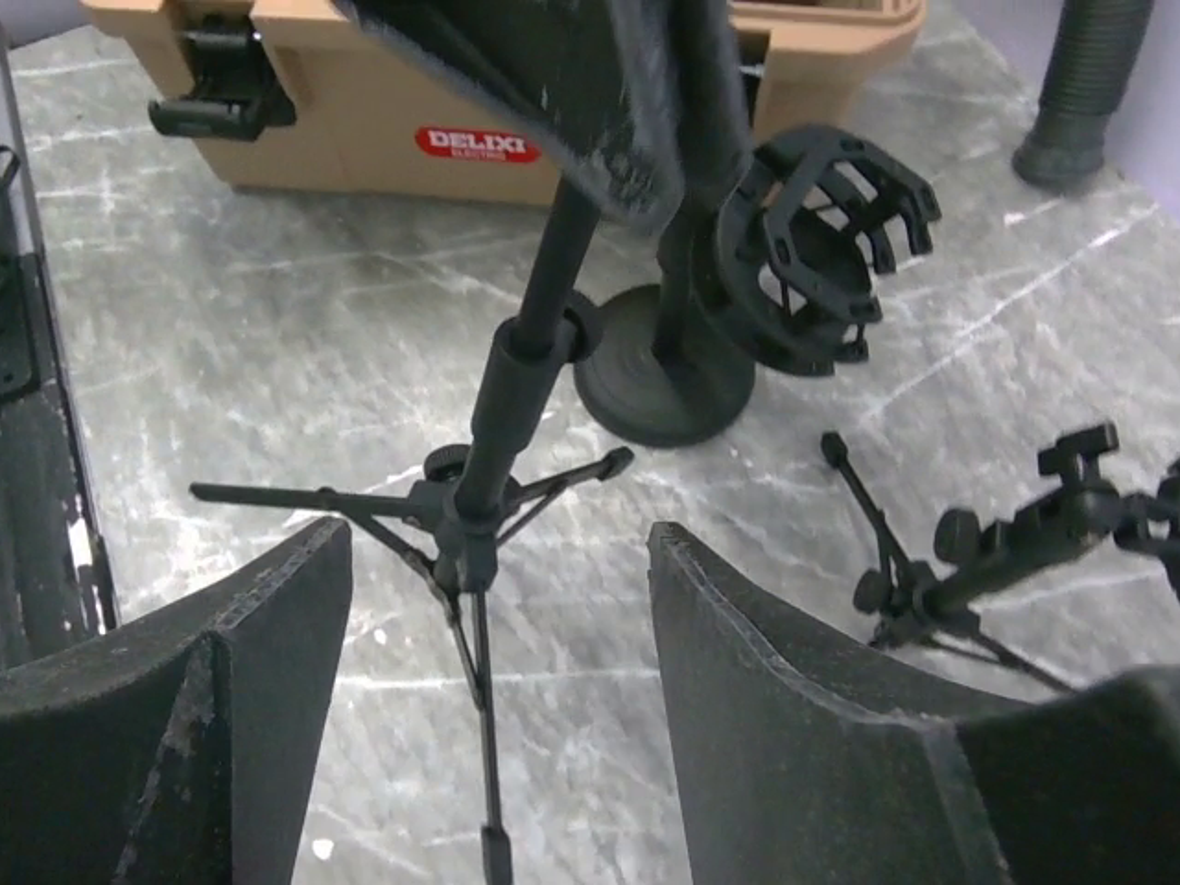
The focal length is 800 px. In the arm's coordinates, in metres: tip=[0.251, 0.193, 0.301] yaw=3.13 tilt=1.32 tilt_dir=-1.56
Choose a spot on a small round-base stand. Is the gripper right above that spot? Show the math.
Small round-base stand: pixel (666, 378)
Spot straight below the gripper: (550, 724)
Gap right in the image ≈ 0.070 m
Gap up in the image ≈ 0.193 m
Image right, in the arm's axes = (cos(yaw), sin(yaw)) = (cos(3.13), sin(3.13)) = (-1.000, 0.012)
Image up, in the arm's axes = (-sin(yaw), cos(yaw)) = (-0.012, -1.000)
Move = gap right × image right + gap up × image up = 0.070 × (-1.000, 0.012) + 0.193 × (-0.012, -1.000) = (-0.072, -0.192) m
Target = tip + move = (0.251, 0.193) + (-0.072, -0.192) = (0.179, 0.001) m
Distance to move = √((-0.072)² + (-0.192)²) = 0.205 m
Lined up (within 0.02 m)? 0.205 ≥ 0.02, so no
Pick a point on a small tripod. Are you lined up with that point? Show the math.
Small tripod: pixel (461, 506)
Spot straight below the gripper: (550, 724)
Gap right in the image ≈ -0.022 m
Gap up in the image ≈ 0.045 m
Image right, in the arm's axes = (cos(yaw), sin(yaw)) = (cos(3.13), sin(3.13)) = (-1.000, 0.012)
Image up, in the arm's axes = (-sin(yaw), cos(yaw)) = (-0.012, -1.000)
Move = gap right × image right + gap up × image up = -0.022 × (-1.000, 0.012) + 0.045 × (-0.012, -1.000) = (0.021, -0.045) m
Target = tip + move = (0.251, 0.193) + (0.021, -0.045) = (0.272, 0.148) m
Distance to move = √(0.021² + (-0.045)²) = 0.050 m
Lined up (within 0.02 m)? 0.050 ≥ 0.02, so no
